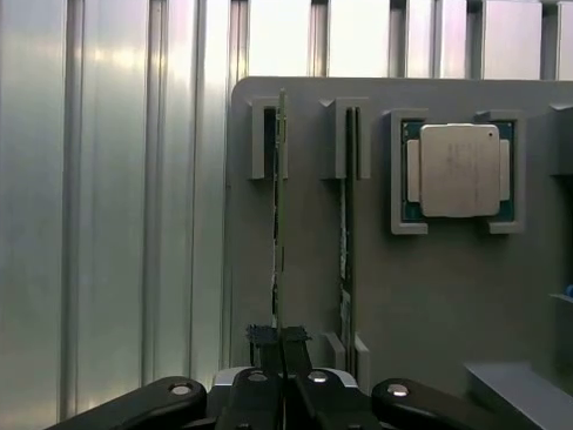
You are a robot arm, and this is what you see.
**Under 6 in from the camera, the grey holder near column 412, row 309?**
no

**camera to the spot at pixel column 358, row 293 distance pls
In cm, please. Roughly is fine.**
23 cm

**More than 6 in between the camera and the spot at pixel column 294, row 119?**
yes

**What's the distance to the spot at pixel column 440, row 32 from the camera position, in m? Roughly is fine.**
0.23 m

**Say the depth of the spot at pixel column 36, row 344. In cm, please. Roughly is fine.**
22 cm

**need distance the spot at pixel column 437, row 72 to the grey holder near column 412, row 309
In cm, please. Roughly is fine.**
12 cm

